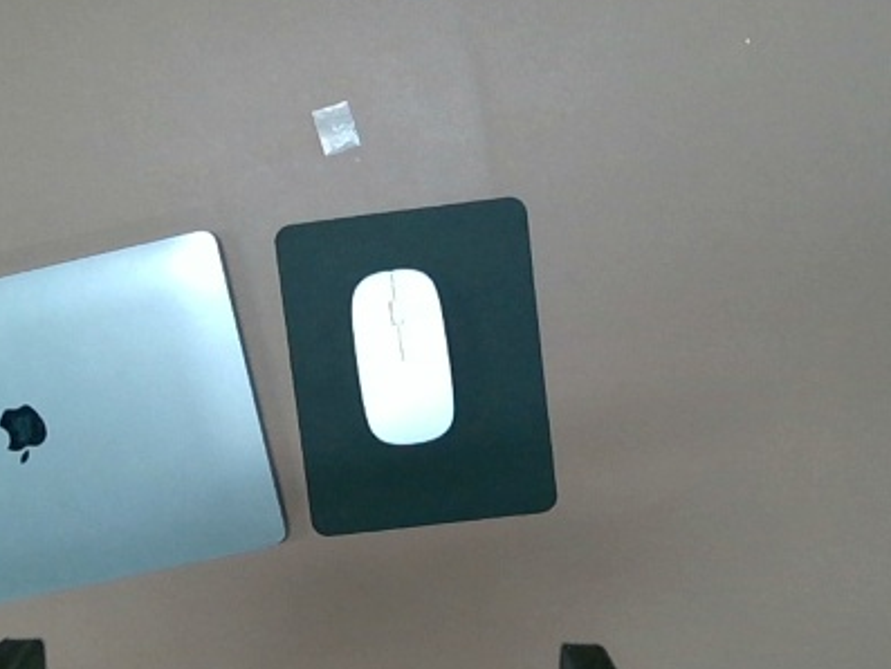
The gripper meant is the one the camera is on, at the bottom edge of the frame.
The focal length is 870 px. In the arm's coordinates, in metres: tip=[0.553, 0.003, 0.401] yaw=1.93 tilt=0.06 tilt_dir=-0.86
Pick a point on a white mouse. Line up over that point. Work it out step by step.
White mouse: at (400, 335)
Where the gripper would land: (376, 363)
Error right in the image ≈ 0.015 m
Error up in the image ≈ 0.018 m
Image right, in the arm's axes = (cos(yaw), sin(yaw)) = (cos(1.93), sin(1.93)) = (-0.352, 0.936)
Image up, in the arm's axes = (-sin(yaw), cos(yaw)) = (-0.936, -0.352)
Move = error right * image right + error up * image up = 0.015 * (-0.352, 0.936) + 0.018 * (-0.936, -0.352) = (-0.022, 0.008) m
New position = tip + move = (0.553, 0.003) + (-0.022, 0.008) = (0.531, 0.011) m
Length of the move = sqrt((-0.022)^2 + 0.008^2) = 0.023 m
Lined up before moving (within 0.02 m)? 0.023 >= 0.02, so no
